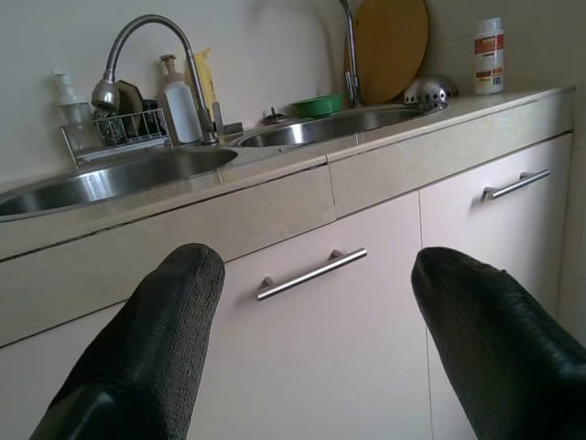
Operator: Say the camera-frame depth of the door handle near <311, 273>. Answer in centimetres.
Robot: About 41.2 cm.
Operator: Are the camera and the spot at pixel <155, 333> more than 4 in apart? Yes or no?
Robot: No.
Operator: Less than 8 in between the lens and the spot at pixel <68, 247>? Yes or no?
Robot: No.
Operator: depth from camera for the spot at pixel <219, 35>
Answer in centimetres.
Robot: About 85.8 cm.
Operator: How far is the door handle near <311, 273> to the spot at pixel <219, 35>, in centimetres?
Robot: About 68.8 cm.
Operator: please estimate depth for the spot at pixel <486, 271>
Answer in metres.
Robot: About 0.077 m.
